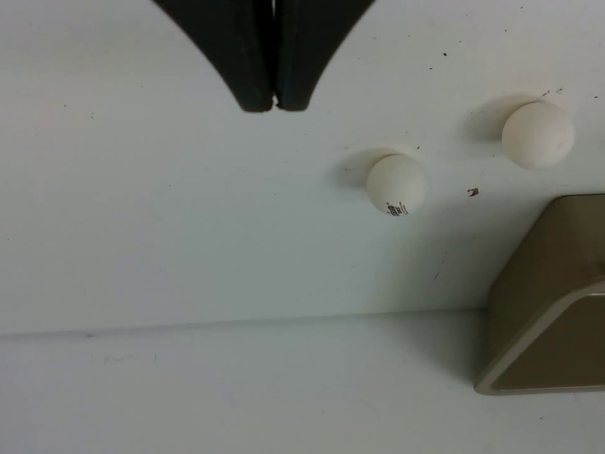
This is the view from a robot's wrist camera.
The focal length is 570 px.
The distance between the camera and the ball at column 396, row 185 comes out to 14.0 inches.
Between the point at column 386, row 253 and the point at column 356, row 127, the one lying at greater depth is the point at column 386, row 253.
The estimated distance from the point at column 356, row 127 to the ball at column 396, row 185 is 1.7 inches.
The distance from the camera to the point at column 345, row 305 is 22.4 inches.
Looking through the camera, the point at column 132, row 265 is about 18.8 inches away.
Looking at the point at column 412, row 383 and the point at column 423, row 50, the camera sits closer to the point at column 423, row 50.
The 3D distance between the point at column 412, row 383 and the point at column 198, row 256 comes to 9.7 inches.
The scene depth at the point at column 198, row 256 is 18.6 inches.
